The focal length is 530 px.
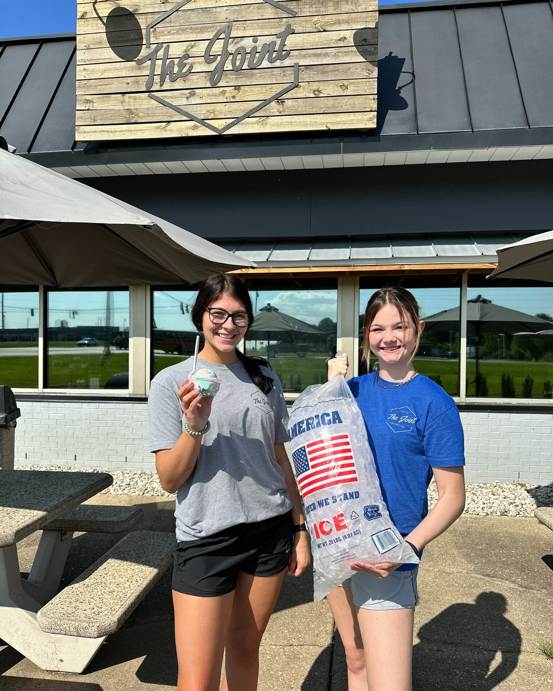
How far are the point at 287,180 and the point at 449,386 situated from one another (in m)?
3.31

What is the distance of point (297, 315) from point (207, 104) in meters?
2.78

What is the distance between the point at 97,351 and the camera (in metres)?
7.29

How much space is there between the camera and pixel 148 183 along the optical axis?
6.95 m

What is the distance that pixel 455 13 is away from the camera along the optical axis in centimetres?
680

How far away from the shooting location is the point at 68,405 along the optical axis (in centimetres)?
684

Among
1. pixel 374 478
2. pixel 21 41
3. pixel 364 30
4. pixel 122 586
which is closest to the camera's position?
pixel 374 478

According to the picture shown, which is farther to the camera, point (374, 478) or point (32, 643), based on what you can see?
point (32, 643)

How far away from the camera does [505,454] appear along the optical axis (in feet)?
20.0

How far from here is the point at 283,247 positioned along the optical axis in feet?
21.4

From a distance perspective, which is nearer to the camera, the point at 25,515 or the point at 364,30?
the point at 25,515

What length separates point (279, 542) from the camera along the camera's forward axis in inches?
77.3

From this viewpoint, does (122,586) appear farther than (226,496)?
Yes

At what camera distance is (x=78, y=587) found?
2.62 metres

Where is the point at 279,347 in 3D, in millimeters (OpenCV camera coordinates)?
(45, 26, 6957)

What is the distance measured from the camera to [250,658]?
1.95 metres

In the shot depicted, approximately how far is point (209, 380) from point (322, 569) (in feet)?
2.44

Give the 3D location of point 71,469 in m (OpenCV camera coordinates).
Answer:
(-2.65, 1.60, 6.78)

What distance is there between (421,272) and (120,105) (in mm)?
4204

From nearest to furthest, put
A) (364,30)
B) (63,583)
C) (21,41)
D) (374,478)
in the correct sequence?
1. (374,478)
2. (63,583)
3. (364,30)
4. (21,41)

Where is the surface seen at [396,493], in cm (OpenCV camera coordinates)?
(40, 50, 177)

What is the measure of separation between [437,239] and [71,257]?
4.28 metres

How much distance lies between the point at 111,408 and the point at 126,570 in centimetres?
417
